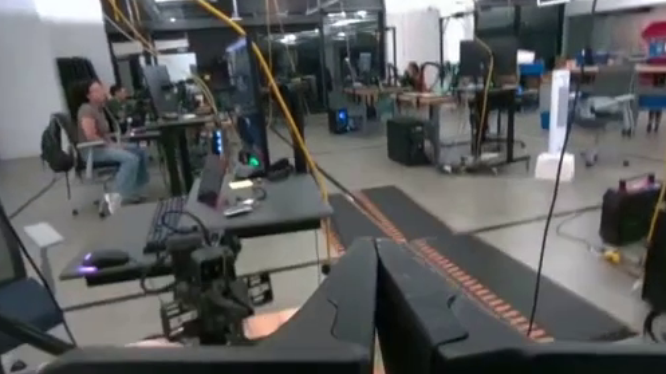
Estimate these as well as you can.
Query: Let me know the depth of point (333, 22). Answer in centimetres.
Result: About 582.3 cm.
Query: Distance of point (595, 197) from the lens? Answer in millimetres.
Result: Estimated at 3908 mm.
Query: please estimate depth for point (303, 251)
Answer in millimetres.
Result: Approximately 3308 mm.
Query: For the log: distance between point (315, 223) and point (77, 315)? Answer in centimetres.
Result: I get 222.0 cm.
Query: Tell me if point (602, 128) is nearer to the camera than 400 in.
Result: yes
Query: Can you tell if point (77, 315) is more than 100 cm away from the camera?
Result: yes
